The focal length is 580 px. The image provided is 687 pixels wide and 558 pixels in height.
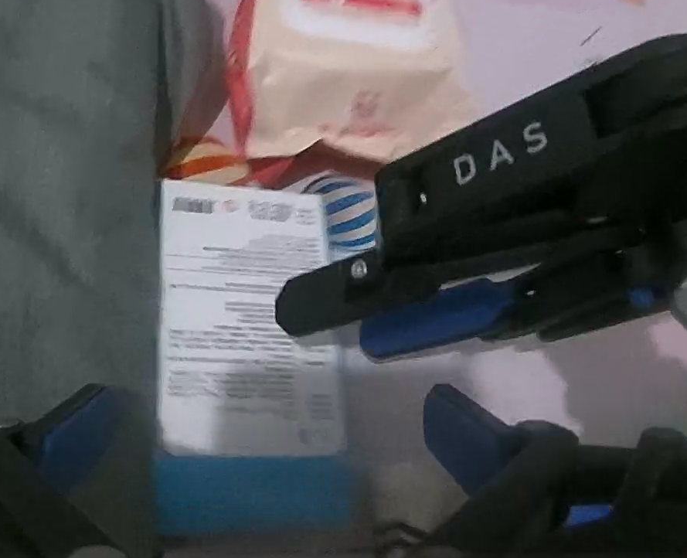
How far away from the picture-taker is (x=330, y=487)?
0.186m

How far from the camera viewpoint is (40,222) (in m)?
0.154

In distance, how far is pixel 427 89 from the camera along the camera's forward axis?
238 millimetres

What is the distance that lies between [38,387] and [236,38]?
17.4 cm

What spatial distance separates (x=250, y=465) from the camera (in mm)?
178

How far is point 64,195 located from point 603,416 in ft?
0.761

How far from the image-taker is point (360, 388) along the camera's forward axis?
21.3 centimetres

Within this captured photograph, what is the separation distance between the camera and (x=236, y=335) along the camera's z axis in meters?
0.197

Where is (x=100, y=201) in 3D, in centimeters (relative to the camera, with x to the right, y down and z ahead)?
(-7.7, -2.5, 17.2)

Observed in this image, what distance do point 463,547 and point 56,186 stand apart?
15.4 cm

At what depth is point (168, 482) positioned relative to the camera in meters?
0.166

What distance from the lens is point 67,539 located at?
0.062m

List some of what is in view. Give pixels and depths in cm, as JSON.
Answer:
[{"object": "flat blue-and-white pack", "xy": [248, 311], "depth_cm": 20.3}, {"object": "cream-and-red wipes pack", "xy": [356, 41], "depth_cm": 23.3}]

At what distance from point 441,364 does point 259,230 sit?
91 millimetres

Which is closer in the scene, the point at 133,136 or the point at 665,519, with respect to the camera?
the point at 665,519

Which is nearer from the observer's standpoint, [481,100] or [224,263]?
[224,263]

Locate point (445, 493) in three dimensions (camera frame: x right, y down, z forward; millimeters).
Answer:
(39, 78, 200)
